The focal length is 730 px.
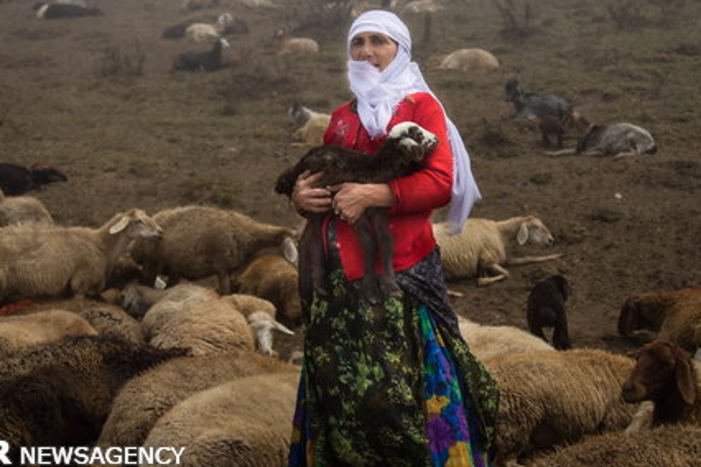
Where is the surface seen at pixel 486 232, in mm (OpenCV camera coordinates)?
(1539, -10, 8251)

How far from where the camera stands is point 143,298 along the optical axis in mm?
7369

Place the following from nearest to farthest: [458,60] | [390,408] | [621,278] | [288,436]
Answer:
1. [390,408]
2. [288,436]
3. [621,278]
4. [458,60]

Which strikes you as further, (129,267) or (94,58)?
(94,58)

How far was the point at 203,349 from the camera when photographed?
5.93 meters

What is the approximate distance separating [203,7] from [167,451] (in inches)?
930

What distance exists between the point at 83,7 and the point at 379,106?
2396cm

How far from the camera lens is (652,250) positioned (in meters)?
7.89

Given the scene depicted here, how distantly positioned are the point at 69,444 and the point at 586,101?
38.0ft

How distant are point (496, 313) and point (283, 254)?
240 centimetres

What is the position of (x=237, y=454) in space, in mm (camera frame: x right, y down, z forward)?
(-570, 1123, 3840)

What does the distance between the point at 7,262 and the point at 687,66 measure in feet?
43.4

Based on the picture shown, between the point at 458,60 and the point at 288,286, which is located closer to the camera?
the point at 288,286

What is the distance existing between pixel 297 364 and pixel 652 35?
14990mm

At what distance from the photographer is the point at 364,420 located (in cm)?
274

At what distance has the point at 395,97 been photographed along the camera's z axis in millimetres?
2995

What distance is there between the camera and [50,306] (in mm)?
6503

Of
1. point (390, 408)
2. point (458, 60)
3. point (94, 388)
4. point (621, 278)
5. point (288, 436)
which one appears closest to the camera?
point (390, 408)

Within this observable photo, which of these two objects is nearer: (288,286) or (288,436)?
(288,436)

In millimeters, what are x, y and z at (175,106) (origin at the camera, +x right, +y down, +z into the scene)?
(-3538, -2586, 14914)

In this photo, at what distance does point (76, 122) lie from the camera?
13893mm

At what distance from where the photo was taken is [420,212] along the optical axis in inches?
115

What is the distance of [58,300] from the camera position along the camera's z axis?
7.19 meters
